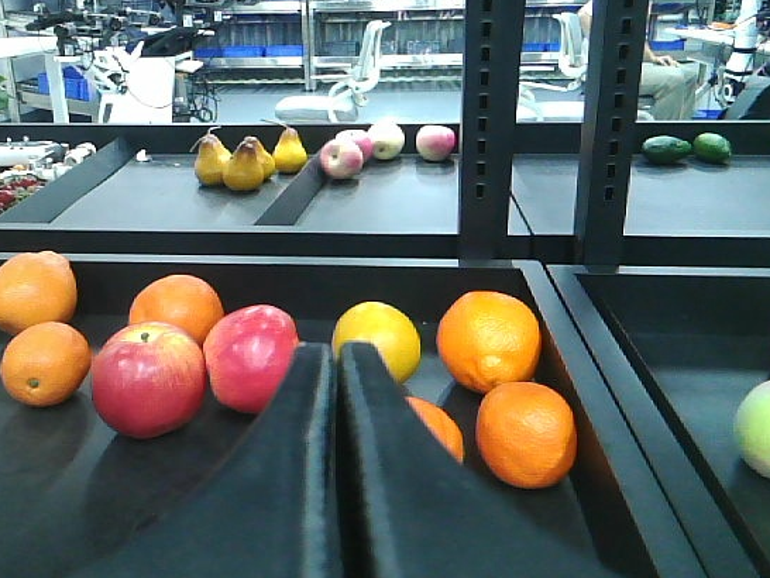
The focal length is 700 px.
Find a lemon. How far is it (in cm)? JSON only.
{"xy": [378, 323], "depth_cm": 62.8}
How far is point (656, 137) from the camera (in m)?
1.411
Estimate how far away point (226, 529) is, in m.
0.066
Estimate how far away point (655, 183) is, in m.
1.286
